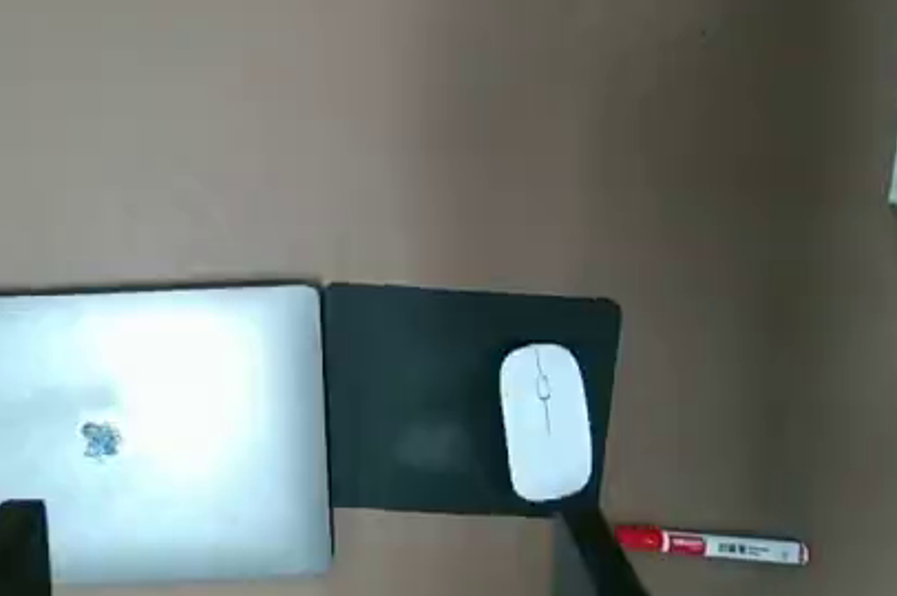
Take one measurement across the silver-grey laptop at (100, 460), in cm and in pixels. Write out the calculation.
Actual size ≈ 20.8 cm
Edges: (94, 295), (106, 582)
Size in pixels = √((106 − 94)² + (582 − 295)²) = 287 px
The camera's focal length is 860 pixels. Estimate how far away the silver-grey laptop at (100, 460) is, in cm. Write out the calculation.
Depth = focal length × actual size ÷ size in pixels = 860 × 20.8 ÷ 287 = 62.3 cm
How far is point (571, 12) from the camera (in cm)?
56.5
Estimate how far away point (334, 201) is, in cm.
58.0
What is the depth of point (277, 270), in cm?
58.6
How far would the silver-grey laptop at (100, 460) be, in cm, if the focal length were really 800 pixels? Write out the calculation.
Depth = focal length × actual size ÷ size in pixels = 800 × 20.8 ÷ 287 = 58.0 cm
